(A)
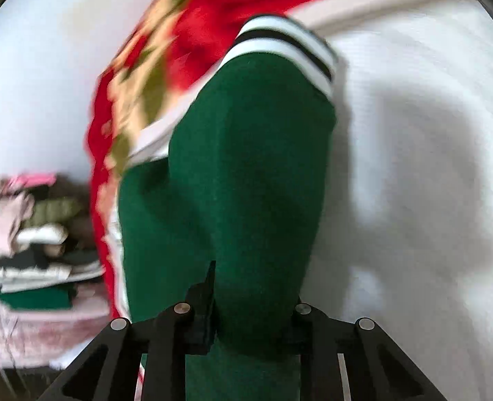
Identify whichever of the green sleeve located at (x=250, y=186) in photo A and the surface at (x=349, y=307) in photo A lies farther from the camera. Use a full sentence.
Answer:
Given the green sleeve located at (x=250, y=186) in photo A and the surface at (x=349, y=307) in photo A, the farther one from the lens is the surface at (x=349, y=307) in photo A.
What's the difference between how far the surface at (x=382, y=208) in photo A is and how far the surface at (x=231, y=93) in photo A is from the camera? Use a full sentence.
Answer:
The distance from the camera to the surface at (x=382, y=208) in photo A exceeds that to the surface at (x=231, y=93) in photo A by 38 mm.
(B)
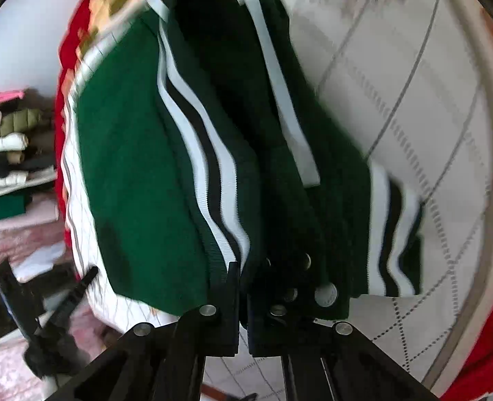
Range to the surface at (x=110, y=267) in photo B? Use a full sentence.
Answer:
The surface at (x=110, y=267) in photo B lies at roughly 231 mm from the camera.
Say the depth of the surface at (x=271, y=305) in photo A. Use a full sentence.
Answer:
The surface at (x=271, y=305) in photo A lies at roughly 75 mm from the camera.
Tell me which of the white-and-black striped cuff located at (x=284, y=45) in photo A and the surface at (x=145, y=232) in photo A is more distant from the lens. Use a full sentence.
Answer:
Looking at the white-and-black striped cuff located at (x=284, y=45) in photo A and the surface at (x=145, y=232) in photo A, the one further back is the surface at (x=145, y=232) in photo A.
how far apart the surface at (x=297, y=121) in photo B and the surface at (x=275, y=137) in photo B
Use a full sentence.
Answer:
The 3D distance between the surface at (x=297, y=121) in photo B and the surface at (x=275, y=137) in photo B comes to 18 mm.
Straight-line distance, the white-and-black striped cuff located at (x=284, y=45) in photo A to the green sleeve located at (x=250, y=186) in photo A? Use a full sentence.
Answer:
The Euclidean distance from the white-and-black striped cuff located at (x=284, y=45) in photo A to the green sleeve located at (x=250, y=186) in photo A measures 89 mm.
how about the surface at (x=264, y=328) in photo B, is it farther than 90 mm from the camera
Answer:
No.
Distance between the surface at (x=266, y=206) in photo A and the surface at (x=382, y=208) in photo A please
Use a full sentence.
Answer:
The straight-line distance between the surface at (x=266, y=206) in photo A and the surface at (x=382, y=208) in photo A is 94 mm.
